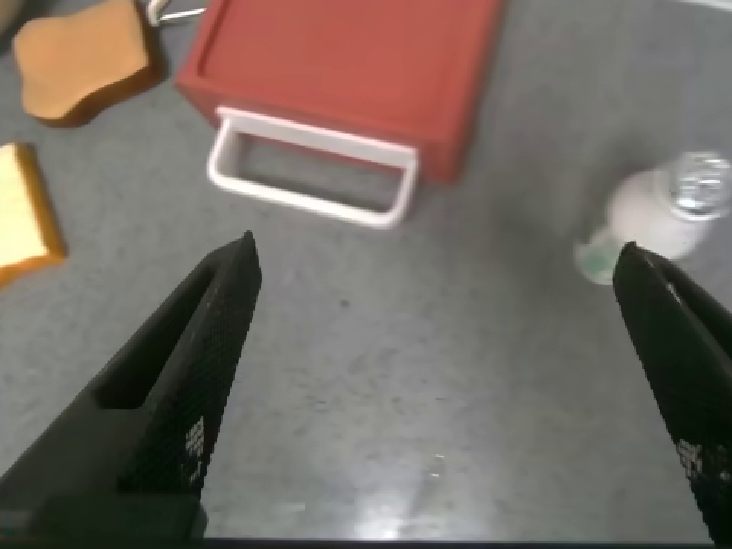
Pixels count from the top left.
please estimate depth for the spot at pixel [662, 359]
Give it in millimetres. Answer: 95 mm from the camera.
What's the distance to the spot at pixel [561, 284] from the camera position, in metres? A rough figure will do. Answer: Approximately 0.35 m.
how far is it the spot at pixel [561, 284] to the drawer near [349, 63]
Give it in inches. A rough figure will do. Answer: That's roughly 8 in.
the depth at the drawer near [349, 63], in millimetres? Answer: Roughly 330 mm from the viewpoint.
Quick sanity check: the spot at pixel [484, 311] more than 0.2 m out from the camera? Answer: yes
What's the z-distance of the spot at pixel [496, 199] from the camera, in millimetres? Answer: The spot at pixel [496, 199] sits about 373 mm away.
